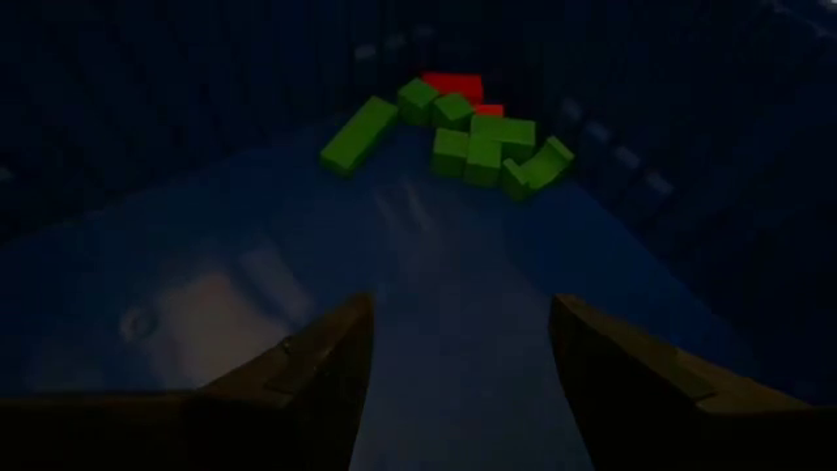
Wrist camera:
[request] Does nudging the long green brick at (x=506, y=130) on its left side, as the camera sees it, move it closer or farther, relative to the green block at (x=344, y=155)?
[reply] Farther.
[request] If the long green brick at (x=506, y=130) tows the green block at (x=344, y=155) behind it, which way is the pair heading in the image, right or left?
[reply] Right.
